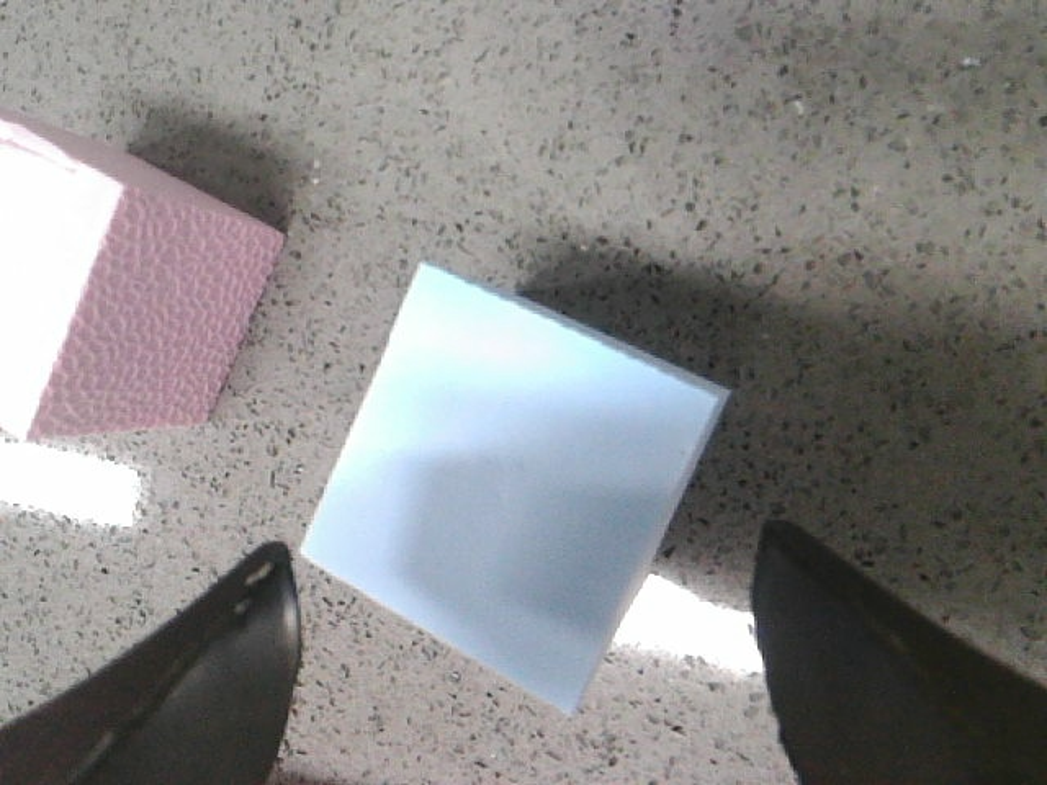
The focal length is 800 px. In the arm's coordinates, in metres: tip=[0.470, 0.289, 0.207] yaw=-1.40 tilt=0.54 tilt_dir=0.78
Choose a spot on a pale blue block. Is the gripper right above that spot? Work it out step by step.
Pale blue block: at (511, 475)
Spot straight below the gripper: (578, 570)
Gap right in the picture ≈ -0.011 m
Gap up in the picture ≈ 0.016 m
Picture right, in the arm's axes = (cos(yaw), sin(yaw)) = (cos(-1.40), sin(-1.40)) = (0.170, -0.985)
Picture up, in the arm's axes = (-sin(yaw), cos(yaw)) = (0.985, 0.170)
Move = gap right × picture right + gap up × picture up = -0.011 × (0.170, -0.985) + 0.016 × (0.985, 0.170) = (0.014, 0.014) m
Target = tip + move = (0.470, 0.289) + (0.014, 0.014) = (0.484, 0.303) m
Distance to move = √(0.014² + 0.014²) = 0.01980 m
Lined up (within 0.02 m)? 0.01980 < 0.02, so yes
